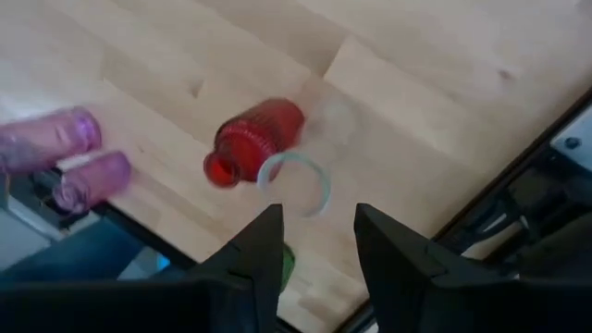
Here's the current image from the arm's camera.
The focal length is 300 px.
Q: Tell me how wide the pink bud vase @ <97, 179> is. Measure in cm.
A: 4.8 cm
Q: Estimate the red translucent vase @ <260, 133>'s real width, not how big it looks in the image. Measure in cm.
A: 4.2 cm
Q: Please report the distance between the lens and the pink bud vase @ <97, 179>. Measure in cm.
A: 36.4 cm
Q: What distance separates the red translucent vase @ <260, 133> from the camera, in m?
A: 0.232 m
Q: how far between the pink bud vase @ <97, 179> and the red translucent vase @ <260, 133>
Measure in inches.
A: 10.1 in
